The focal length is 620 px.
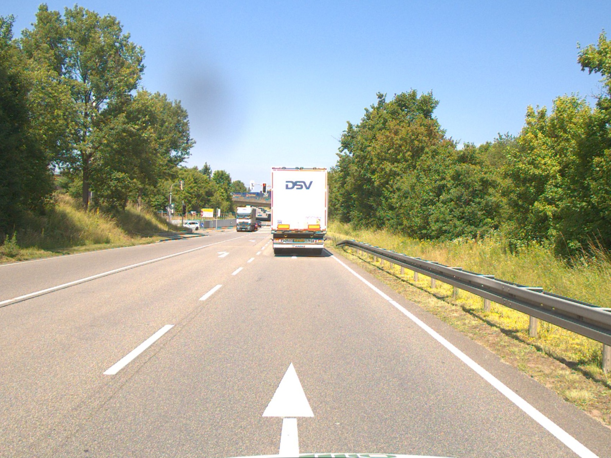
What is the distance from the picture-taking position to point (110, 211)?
54921mm

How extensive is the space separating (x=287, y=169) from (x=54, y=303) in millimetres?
17439

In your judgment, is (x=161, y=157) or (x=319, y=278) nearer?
(x=319, y=278)

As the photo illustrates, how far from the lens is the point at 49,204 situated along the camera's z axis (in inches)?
1494

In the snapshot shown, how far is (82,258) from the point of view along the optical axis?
80.7 ft

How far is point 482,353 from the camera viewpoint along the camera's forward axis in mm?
7260

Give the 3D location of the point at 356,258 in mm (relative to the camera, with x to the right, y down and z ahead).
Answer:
(2183, 1234, 26566)

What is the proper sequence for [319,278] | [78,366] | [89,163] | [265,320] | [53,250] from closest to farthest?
[78,366]
[265,320]
[319,278]
[53,250]
[89,163]

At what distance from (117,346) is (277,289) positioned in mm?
6771

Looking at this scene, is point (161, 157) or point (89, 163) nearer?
point (89, 163)

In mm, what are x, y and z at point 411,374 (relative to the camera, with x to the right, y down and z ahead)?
(1101, 1444, 6411)

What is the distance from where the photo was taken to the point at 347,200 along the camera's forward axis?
6970 centimetres

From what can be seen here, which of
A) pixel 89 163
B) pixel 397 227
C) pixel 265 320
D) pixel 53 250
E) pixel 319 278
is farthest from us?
pixel 89 163

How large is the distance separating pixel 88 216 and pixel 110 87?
9.24 meters

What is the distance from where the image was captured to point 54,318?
9608mm

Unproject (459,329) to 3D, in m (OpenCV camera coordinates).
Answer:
(2.24, 1.40, 8.94)

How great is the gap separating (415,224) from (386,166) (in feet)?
39.3

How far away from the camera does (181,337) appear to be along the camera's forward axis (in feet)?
27.0

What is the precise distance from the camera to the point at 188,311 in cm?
1060

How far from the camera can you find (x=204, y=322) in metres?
9.36

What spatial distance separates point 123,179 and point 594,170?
128 feet

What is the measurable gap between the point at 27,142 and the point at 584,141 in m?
26.2

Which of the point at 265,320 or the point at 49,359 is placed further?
the point at 265,320
